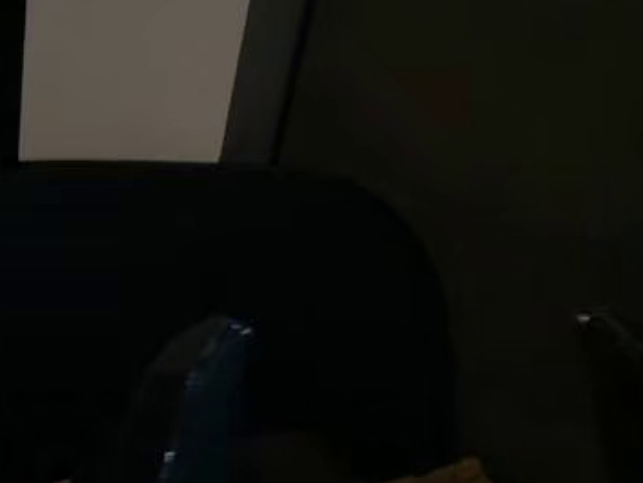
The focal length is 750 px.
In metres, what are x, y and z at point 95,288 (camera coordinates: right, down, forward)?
(-0.131, 0.027, 0.436)

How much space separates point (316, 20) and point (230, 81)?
0.130m

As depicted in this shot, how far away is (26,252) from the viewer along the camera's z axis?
416 mm

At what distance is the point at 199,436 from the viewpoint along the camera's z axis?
82 millimetres

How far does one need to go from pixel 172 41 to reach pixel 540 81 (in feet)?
0.918

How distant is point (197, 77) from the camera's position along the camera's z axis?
51.7 centimetres

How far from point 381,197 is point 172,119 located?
196 millimetres

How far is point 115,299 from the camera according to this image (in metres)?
0.443

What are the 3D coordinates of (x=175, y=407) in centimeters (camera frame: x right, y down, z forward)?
(-1.6, 1.8, 8.3)

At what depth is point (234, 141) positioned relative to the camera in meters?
0.552

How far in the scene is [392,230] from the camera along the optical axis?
1.902 feet

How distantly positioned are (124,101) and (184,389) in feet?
1.580

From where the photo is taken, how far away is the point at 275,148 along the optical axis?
651mm

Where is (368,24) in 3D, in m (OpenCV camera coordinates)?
(0.038, -0.175, 0.595)

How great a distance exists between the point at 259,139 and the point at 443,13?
177 millimetres

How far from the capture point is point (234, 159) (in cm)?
56.5

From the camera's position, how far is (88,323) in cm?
43.4
